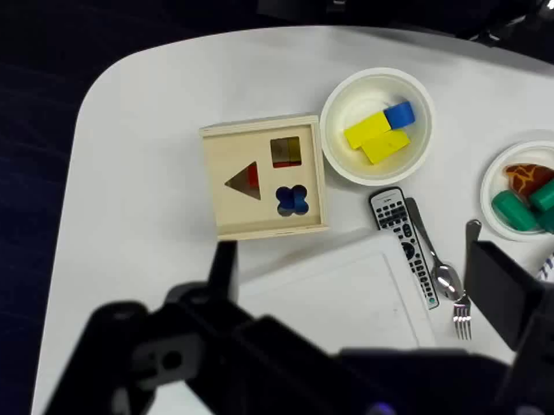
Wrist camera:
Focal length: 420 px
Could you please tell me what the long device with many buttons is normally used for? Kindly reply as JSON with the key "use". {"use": "controlling a TV or another electronic device from a distance"}
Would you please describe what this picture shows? A white table seen from above holds a wooden shape-sorting box, bowls with colourful items, a remote control, cutlery and a white tray-like object, with dark gripper parts in the foreground.
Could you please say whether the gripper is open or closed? It appears open.
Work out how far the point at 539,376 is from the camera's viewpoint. 7.9 cm.
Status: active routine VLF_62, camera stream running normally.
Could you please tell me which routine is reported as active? VLF_62
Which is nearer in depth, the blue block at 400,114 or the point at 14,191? The blue block at 400,114.
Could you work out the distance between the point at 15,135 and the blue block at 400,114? 134.5 cm.
